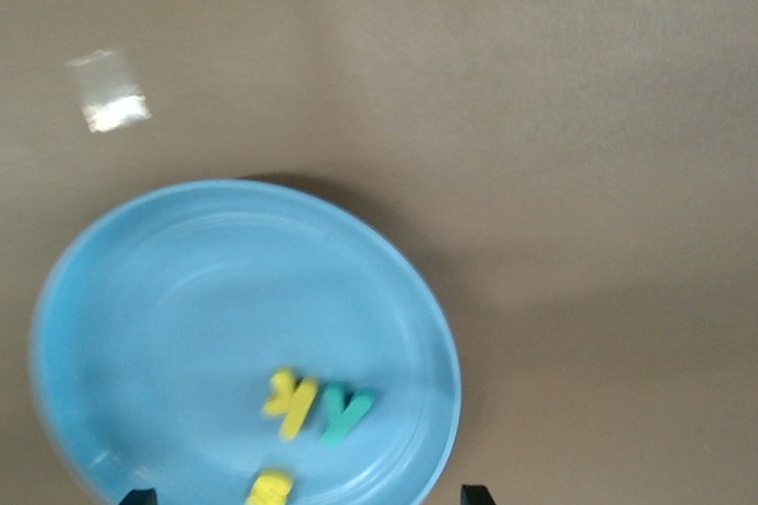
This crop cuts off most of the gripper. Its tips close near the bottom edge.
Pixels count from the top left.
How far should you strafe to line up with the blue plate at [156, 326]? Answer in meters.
0.080 meters to the left

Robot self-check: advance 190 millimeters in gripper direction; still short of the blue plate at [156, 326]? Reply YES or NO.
NO

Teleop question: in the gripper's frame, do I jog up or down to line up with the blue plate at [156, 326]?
up

